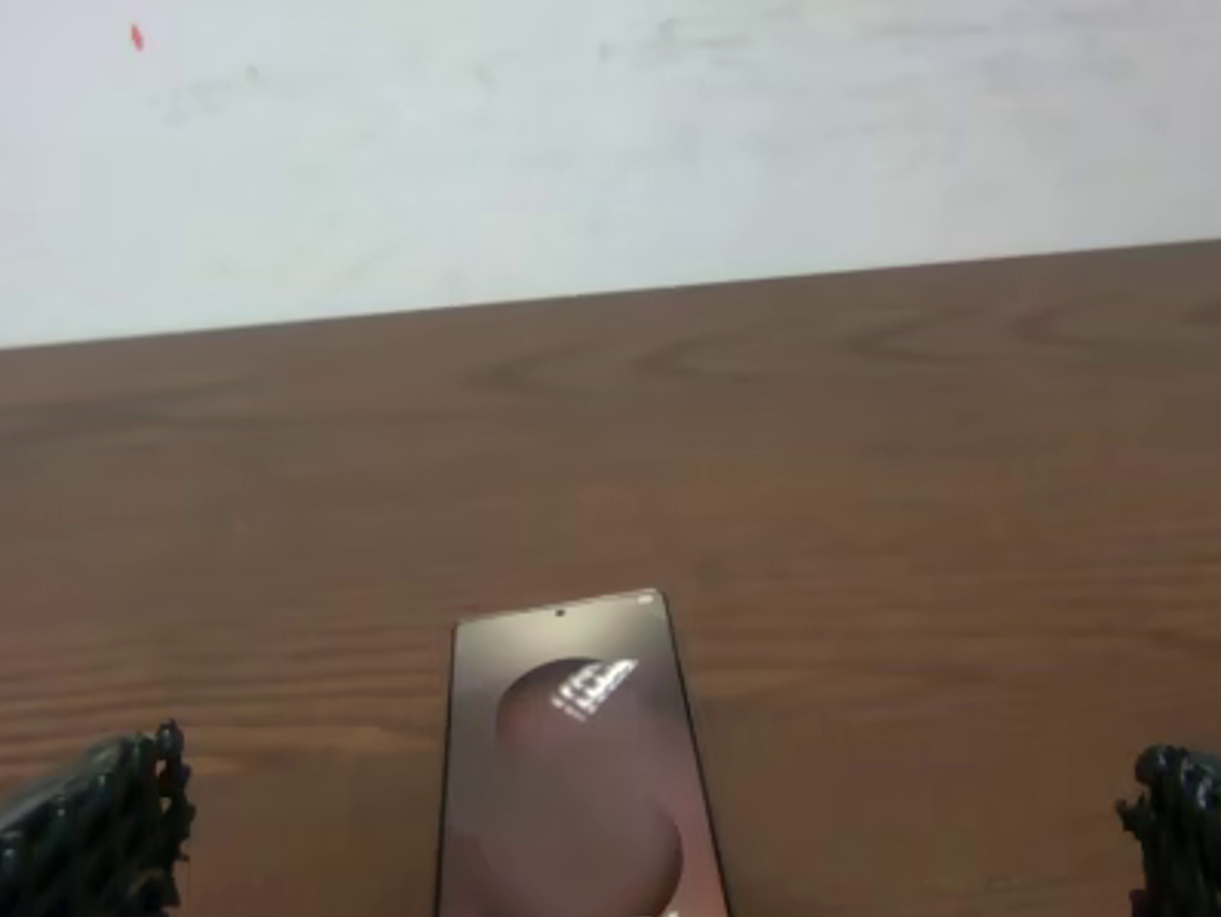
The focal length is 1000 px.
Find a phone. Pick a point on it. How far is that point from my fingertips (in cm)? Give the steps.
Where the fingertips would meet: at (672, 798), depth ≈ 9.5 cm
Phone: at (584, 903), depth ≈ 25.9 cm
Forward = object depth - fingertip depth = 25.9 - 9.5 = 16.4 cm
Right of the fingertips ≈ -2.5 cm
Down from the fingertips ≈ 8.6 cm
Total distance = √(forward² + right² + down²) = √(16.4² + (-2.5)² + 8.6²) = 18.7 cm
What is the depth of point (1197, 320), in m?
0.550
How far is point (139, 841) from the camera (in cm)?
8.8
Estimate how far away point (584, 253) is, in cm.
59.8
